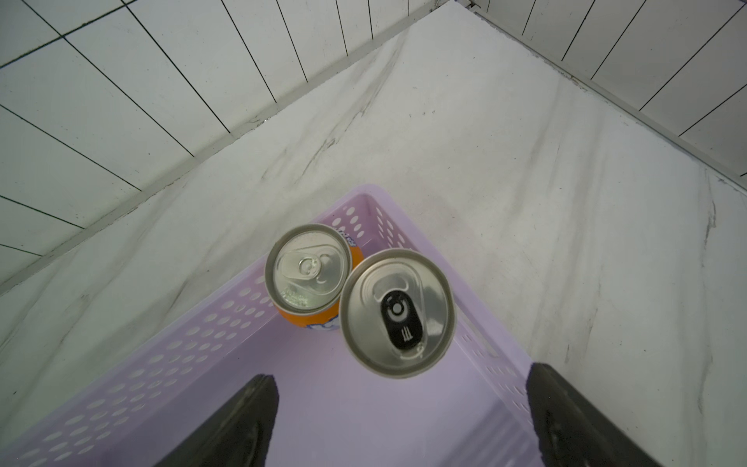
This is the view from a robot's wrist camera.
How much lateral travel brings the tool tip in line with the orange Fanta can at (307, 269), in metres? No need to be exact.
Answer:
The side-to-side move that centers the gripper on the orange Fanta can at (307, 269) is 0.05 metres left.
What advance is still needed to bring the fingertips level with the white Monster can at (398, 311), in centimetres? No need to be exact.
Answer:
Looking down the gripper's axis, the fingertips are behind the white Monster can at (398, 311) by 3 centimetres.
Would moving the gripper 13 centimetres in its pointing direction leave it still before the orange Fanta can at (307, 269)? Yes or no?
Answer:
No.
